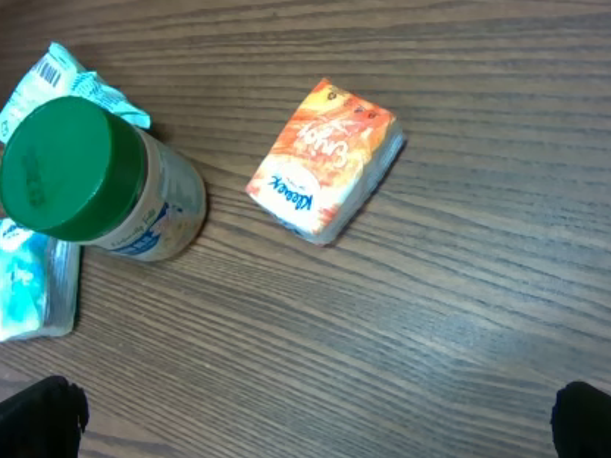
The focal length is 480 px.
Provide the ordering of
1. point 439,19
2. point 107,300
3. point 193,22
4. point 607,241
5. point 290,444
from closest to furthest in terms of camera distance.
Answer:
point 607,241 < point 290,444 < point 439,19 < point 107,300 < point 193,22

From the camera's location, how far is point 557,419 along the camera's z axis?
3.66 inches

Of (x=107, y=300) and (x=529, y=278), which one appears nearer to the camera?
(x=529, y=278)

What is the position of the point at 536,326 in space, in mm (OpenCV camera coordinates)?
(107, 45, 214)

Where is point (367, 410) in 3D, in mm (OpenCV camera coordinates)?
(31, 88, 231)

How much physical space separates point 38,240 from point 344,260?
0.603 ft

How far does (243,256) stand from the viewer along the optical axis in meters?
0.274

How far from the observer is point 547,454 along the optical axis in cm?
20.1

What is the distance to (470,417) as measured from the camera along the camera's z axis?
0.214 m

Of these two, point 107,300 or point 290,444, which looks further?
point 107,300

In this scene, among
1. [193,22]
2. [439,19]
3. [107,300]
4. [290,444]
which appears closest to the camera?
[290,444]

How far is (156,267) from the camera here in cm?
29.1

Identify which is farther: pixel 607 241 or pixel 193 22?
pixel 193 22

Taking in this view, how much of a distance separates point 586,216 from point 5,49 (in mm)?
435

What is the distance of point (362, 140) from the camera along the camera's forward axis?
235mm

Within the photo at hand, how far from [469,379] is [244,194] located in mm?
158

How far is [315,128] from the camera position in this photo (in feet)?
0.795

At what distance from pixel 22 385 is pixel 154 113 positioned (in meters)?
0.192

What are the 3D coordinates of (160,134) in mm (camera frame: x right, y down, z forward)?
(-94, -62, 316)

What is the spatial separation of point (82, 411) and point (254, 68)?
249mm

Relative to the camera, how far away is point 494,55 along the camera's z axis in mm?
253

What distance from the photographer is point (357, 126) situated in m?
0.237
